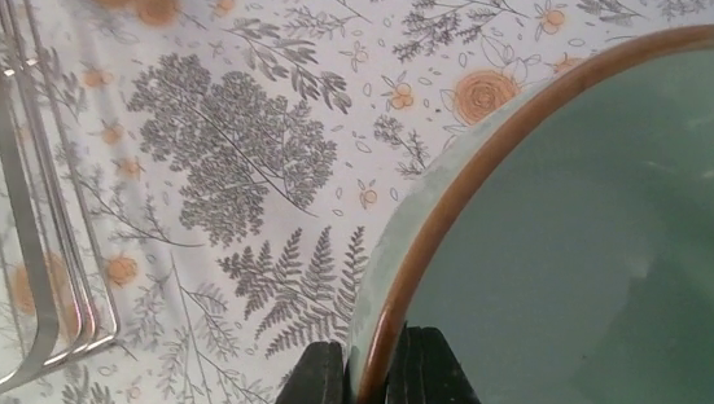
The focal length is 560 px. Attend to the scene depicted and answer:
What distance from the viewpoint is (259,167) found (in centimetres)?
35.1

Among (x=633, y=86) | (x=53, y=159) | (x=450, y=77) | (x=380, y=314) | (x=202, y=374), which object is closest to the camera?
(x=380, y=314)

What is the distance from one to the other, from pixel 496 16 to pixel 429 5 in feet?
0.145

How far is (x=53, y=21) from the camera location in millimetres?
398

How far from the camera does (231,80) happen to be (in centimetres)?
36.8

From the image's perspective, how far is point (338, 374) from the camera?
7.6 centimetres

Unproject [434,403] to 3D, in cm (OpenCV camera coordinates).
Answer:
(0.9, 2.3, 6.6)

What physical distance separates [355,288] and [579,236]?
0.645ft

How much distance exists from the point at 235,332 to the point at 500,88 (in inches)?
8.58

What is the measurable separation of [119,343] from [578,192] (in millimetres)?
294

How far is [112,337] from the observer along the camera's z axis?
338 mm

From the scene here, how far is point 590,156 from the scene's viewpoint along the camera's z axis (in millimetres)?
135

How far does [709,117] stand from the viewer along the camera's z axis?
129 mm

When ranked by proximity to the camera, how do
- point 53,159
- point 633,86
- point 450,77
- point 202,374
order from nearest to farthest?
point 633,86 < point 202,374 < point 450,77 < point 53,159

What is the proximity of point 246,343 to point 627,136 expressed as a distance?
0.253m

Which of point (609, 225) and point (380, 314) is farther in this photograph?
point (609, 225)

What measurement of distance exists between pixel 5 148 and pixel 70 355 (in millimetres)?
140

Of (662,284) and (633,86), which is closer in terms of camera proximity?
(633,86)

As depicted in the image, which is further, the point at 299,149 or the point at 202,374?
the point at 299,149

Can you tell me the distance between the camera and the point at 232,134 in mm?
359

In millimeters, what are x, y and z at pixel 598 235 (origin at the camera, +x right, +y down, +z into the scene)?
(62, 8, 145)

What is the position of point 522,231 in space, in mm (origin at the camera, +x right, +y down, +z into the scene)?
(40, 7, 137)

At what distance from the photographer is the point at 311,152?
349 millimetres
